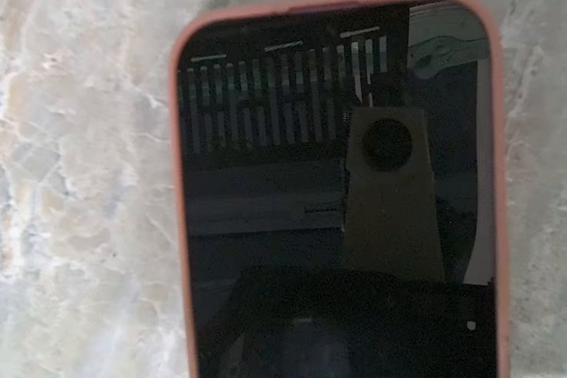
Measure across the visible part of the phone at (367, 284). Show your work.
Actual size ≈ 7.3 cm
Endpoints: (183, 290), (506, 280)
Size in the image = √((506 − 183)² + (290 − 280)²) = 323 px
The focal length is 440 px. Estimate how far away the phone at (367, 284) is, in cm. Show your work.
Distance from the camera = focal length × actual size / size in the image = 440 × 7.3 / 323 = 9.9 cm
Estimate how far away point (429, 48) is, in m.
0.093
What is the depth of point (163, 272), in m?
0.115
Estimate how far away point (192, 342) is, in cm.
10.4
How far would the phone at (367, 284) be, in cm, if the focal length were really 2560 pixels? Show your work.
Distance from the camera = focal length × actual size / size in the image = 2560 × 7.3 / 323 = 57.9 cm
